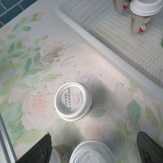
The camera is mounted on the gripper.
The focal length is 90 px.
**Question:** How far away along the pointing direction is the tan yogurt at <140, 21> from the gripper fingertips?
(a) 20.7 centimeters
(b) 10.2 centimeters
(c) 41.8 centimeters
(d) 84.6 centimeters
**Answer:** (a) 20.7 centimeters

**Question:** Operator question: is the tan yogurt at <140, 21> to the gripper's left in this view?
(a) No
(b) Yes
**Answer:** (a) No

